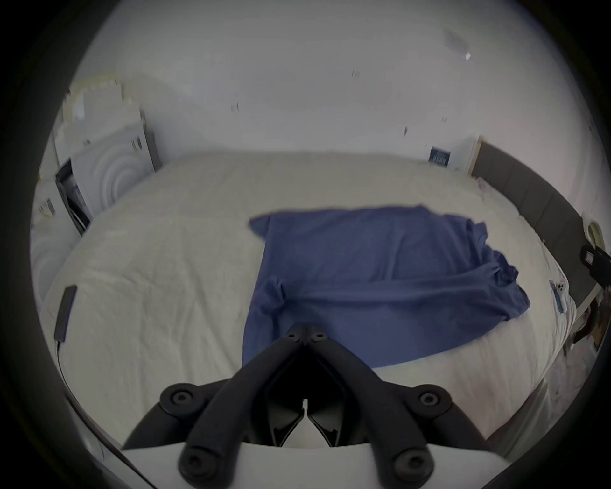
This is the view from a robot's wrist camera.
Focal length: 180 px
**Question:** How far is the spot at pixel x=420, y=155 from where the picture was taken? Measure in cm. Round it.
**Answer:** 92

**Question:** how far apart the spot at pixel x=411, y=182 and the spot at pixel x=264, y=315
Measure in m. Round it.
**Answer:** 0.68

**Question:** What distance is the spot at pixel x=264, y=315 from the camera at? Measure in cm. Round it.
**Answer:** 22

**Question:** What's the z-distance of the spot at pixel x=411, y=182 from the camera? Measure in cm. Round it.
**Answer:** 60

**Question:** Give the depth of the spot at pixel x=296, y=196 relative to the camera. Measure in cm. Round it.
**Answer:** 46

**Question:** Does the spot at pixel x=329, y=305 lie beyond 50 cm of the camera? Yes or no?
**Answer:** No.

